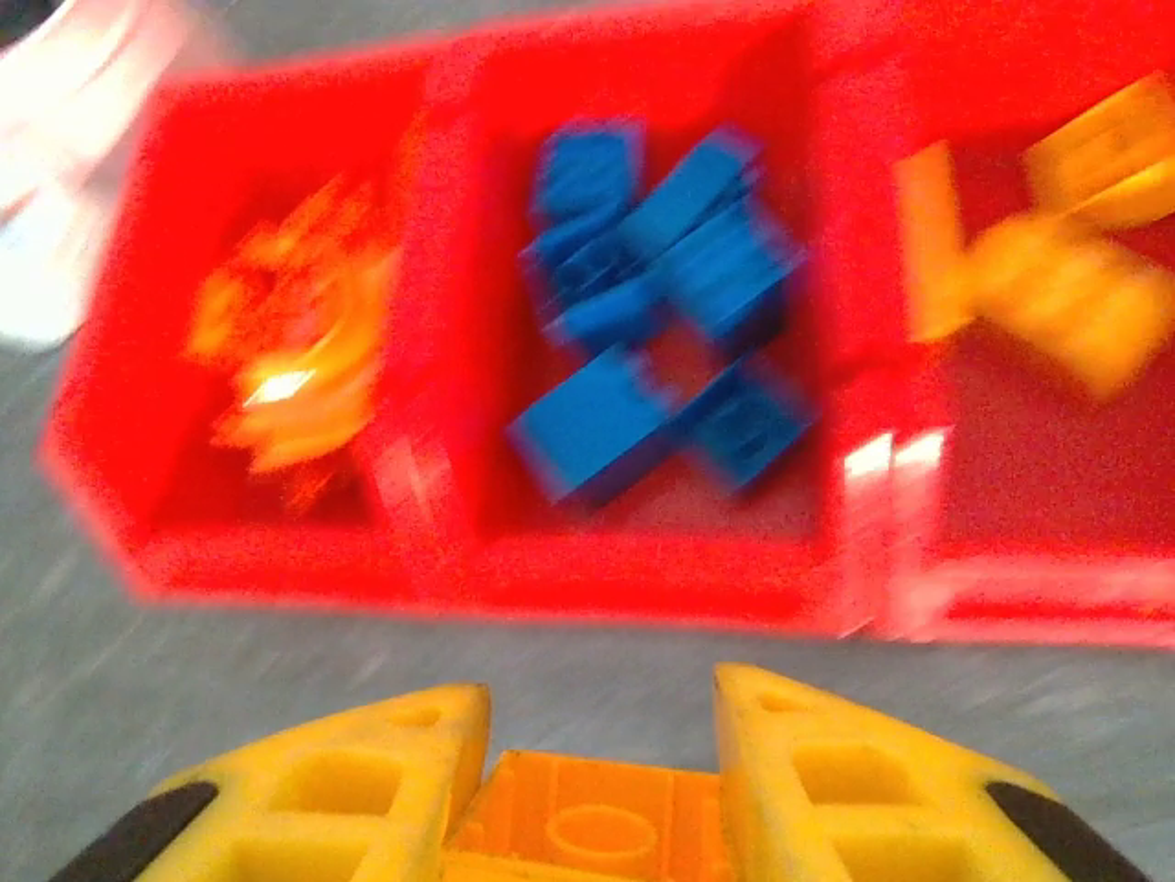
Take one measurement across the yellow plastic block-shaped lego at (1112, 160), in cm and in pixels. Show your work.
Actual span ~ 3.9 cm
Edges: (1088, 112), (1143, 222)
Apparent span = sqrt((1143 - 1088)**2 + (222 - 112)**2) = 123 px
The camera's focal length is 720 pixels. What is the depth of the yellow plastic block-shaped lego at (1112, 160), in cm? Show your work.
Distance = focal length * actual span / apparent span = 720 * 3.9 / 123 = 22.8 cm
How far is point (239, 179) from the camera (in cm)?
27.9
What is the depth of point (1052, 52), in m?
0.209
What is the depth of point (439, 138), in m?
0.217
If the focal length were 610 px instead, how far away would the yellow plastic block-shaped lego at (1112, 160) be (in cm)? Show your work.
Distance = focal length * actual span / apparent span = 610 * 3.9 / 123 = 19.3 cm
